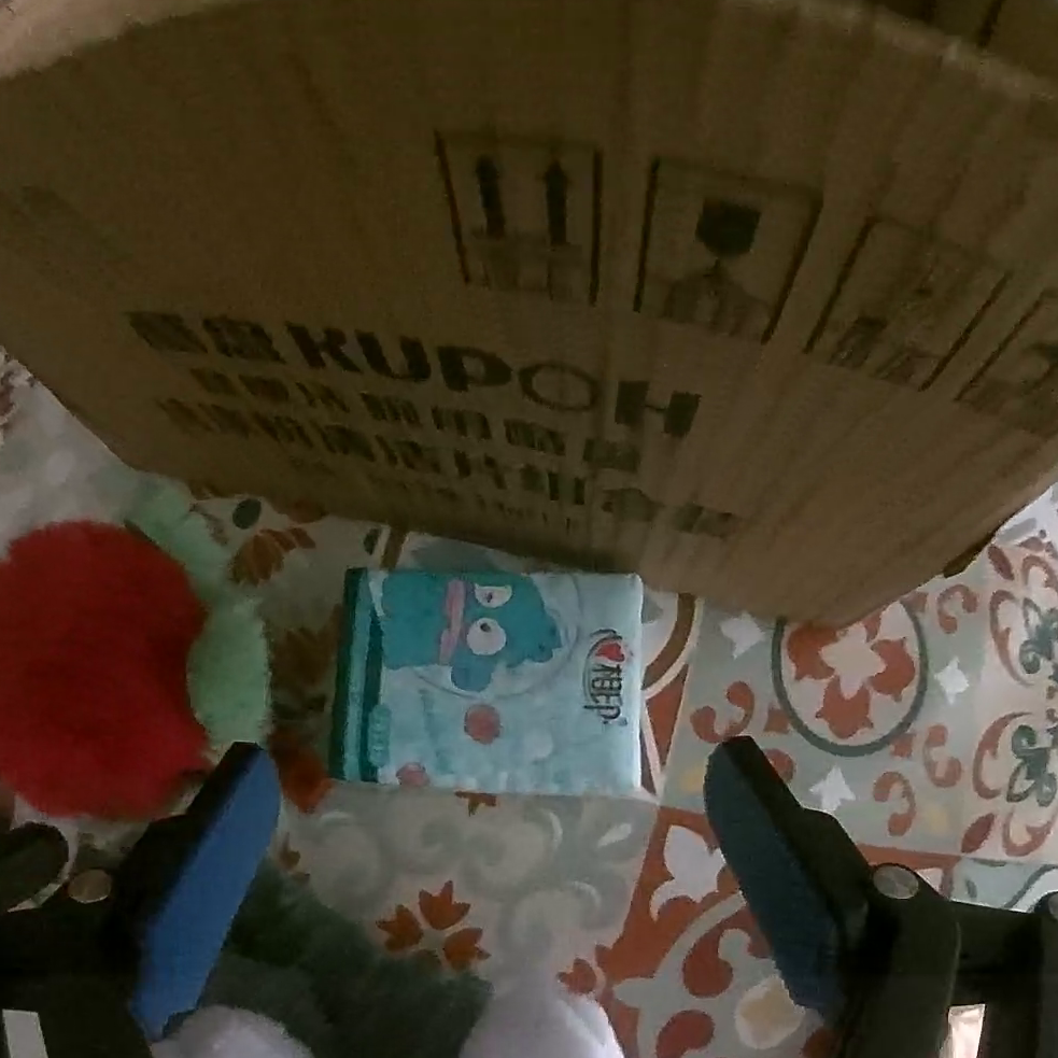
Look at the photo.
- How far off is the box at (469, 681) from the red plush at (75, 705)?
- 8.8cm.
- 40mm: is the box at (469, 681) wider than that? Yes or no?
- Yes.
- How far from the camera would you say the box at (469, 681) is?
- 14.6cm.
